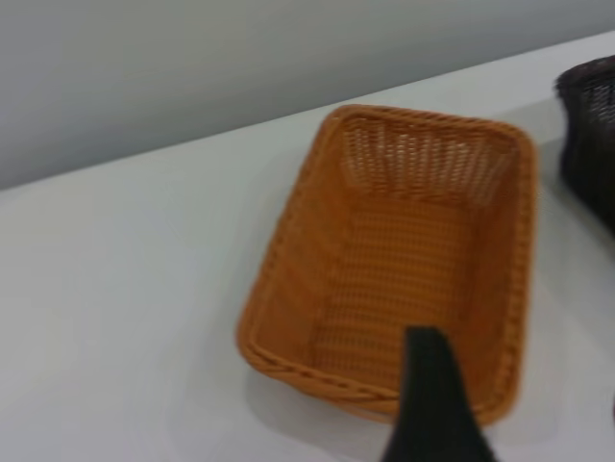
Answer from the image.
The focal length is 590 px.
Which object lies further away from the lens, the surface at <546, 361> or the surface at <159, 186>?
The surface at <159, 186> is deeper.
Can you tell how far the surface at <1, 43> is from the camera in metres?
About 0.641 metres from the camera.
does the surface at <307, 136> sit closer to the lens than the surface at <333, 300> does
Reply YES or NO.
NO
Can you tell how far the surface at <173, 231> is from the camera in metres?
Estimated at 0.646 metres.
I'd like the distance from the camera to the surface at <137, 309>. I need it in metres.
It's about 0.589 metres away.
